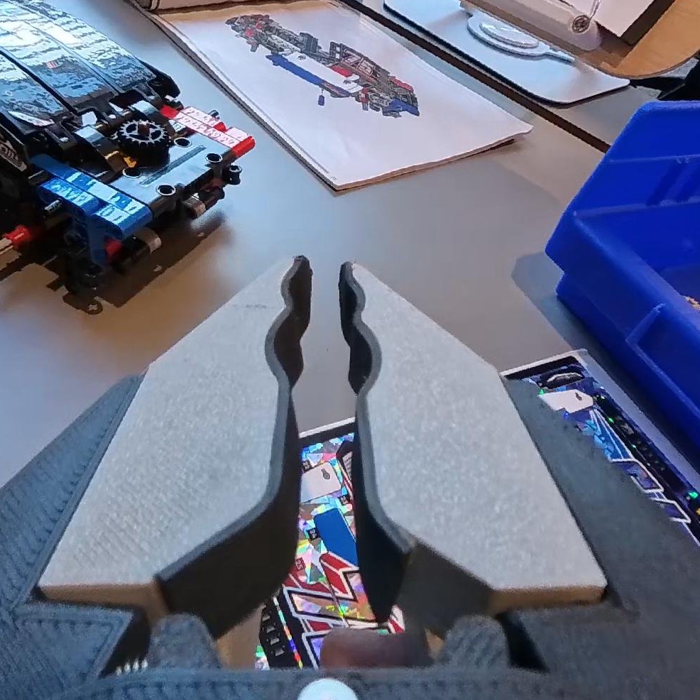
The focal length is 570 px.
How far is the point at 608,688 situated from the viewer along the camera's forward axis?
5.8 cm

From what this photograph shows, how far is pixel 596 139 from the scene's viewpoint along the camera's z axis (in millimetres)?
466

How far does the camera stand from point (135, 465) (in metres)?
0.08

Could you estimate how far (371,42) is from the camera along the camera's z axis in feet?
1.57

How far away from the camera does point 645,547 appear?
0.07 metres

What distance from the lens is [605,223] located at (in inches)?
11.29

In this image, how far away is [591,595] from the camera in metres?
0.07

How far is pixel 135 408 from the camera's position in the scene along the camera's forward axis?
0.09 m
